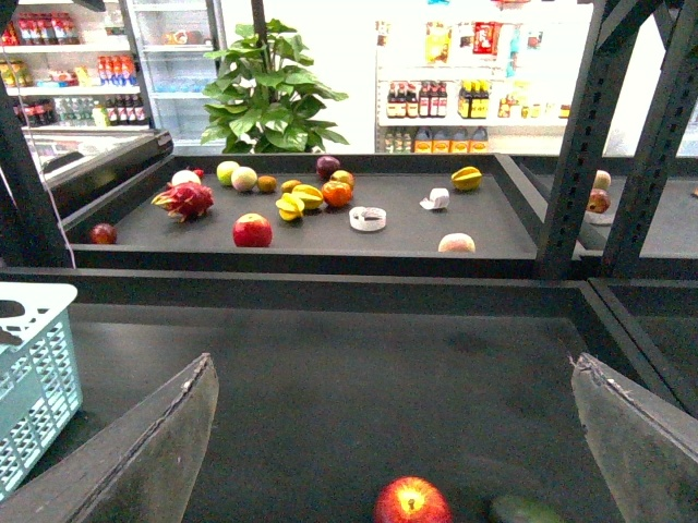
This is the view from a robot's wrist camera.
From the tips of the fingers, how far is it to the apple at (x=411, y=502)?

~409 mm

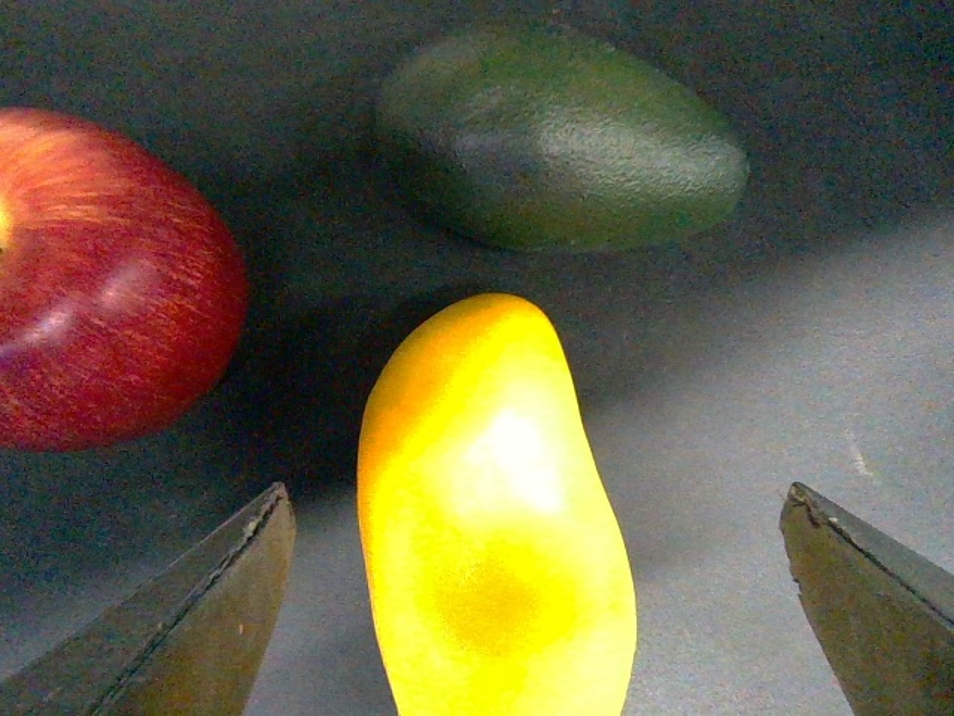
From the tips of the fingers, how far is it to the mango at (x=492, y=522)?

~24 mm

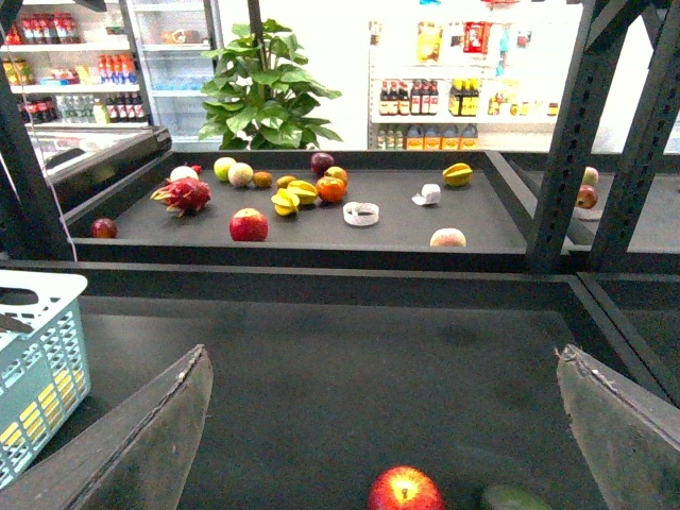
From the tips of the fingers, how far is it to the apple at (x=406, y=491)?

~407 mm

